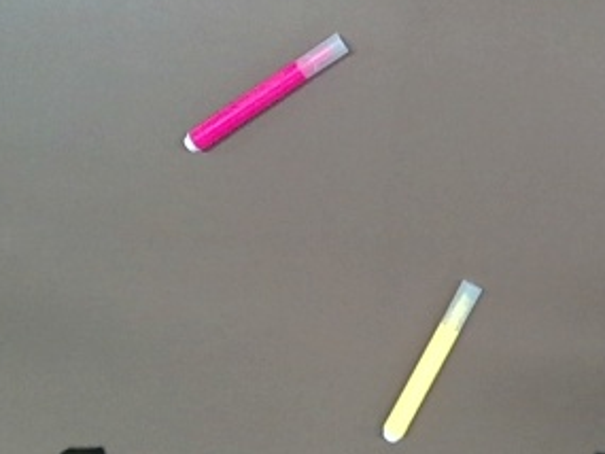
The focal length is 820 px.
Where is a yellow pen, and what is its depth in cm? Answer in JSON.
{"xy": [429, 363], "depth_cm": 60.3}
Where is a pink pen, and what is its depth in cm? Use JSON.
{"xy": [264, 96], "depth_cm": 57.9}
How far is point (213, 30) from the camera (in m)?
0.58
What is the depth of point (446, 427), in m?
0.61
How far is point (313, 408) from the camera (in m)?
0.61
